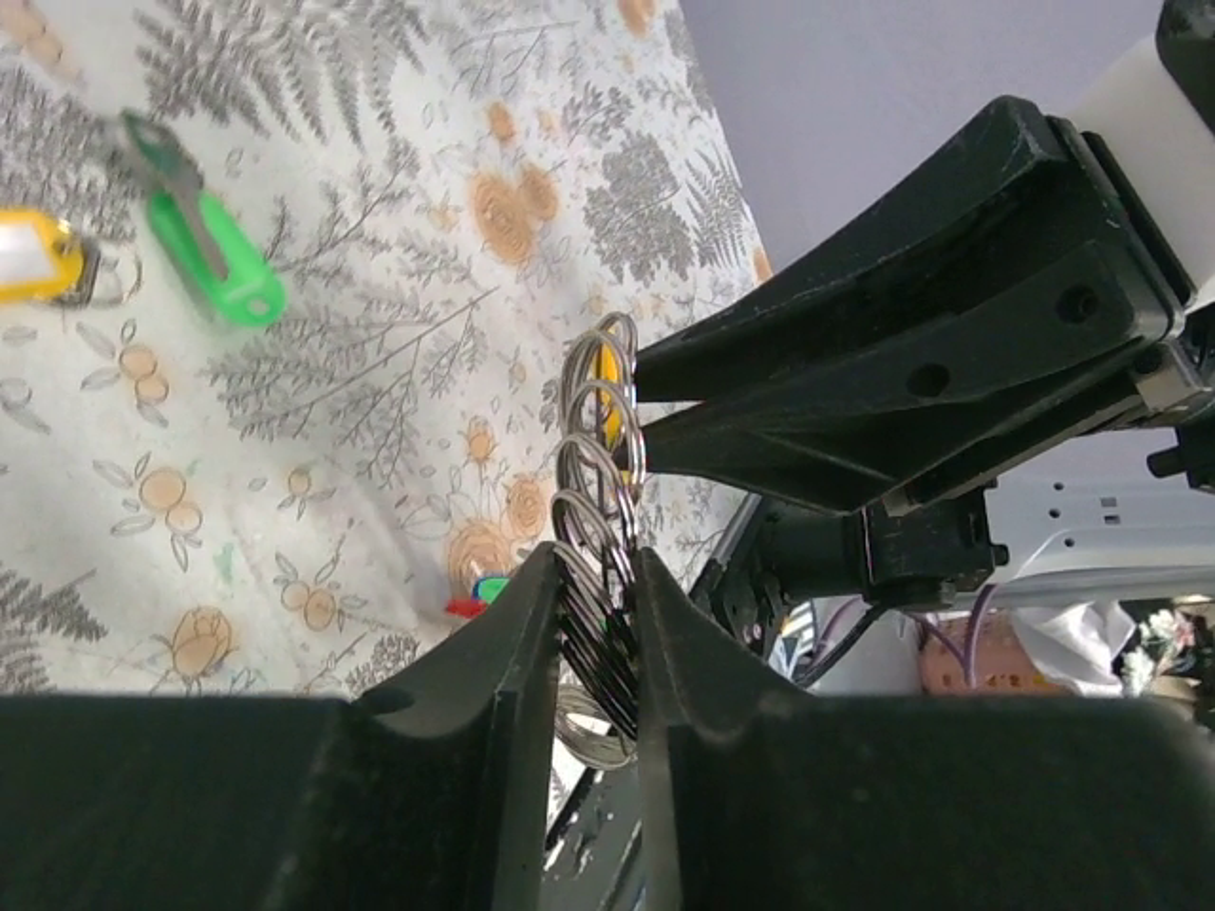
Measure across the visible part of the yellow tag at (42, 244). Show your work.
Actual size ~ 2.2 cm
Edge pixels: (42, 213), (42, 298)
Size in the image = 298 - 213 = 85 px
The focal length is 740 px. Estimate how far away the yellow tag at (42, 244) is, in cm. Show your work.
Depth = focal length * actual size / size in the image = 740 * 2.2 / 85 = 19.2 cm
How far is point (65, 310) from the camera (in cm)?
19.2
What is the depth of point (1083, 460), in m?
0.48
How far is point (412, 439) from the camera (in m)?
0.28
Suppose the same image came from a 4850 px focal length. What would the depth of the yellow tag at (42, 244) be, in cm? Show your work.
Depth = focal length * actual size / size in the image = 4850 * 2.2 / 85 = 125.5 cm
